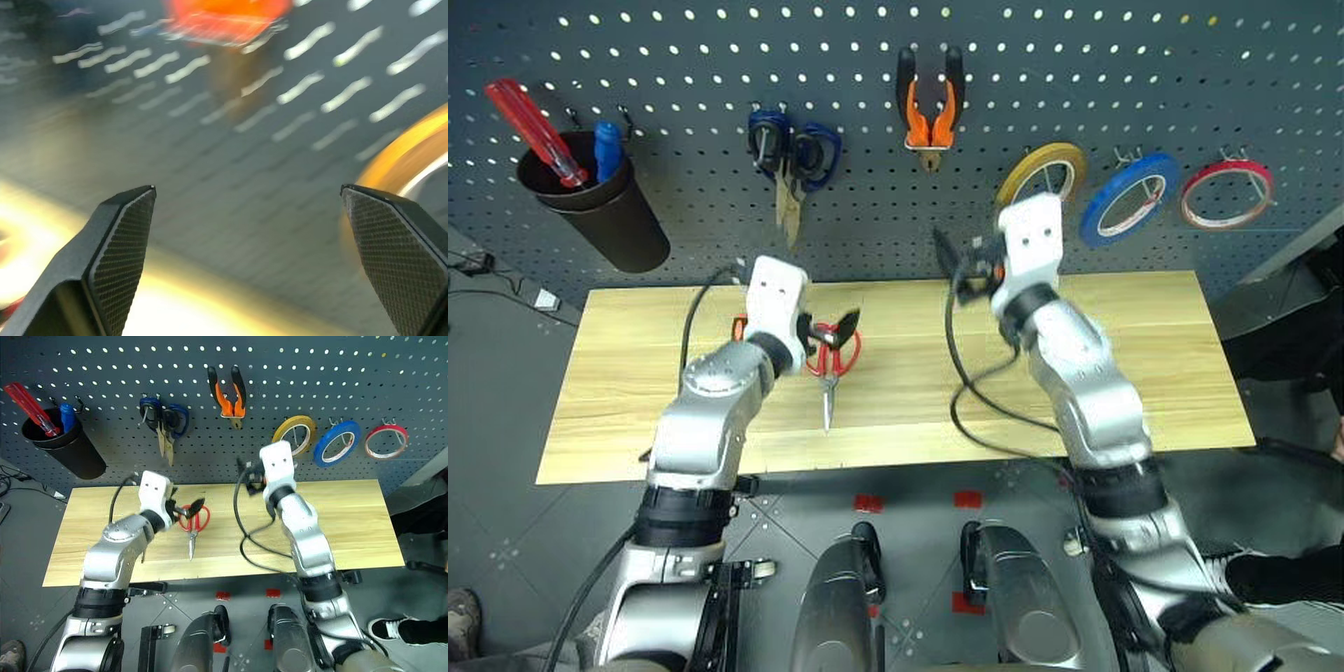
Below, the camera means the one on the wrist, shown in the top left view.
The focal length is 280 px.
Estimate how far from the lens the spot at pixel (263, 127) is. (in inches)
The depth is 6.6in.
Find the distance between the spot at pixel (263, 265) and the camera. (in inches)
Somewhere near 9.2in.
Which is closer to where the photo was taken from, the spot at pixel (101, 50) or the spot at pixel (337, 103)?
Looks like the spot at pixel (337, 103).
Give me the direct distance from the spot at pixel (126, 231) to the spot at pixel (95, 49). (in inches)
Looks like 6.3in.
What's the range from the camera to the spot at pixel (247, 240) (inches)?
About 8.9in from the camera.
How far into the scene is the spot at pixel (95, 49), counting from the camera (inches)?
Roughly 7.4in from the viewpoint.
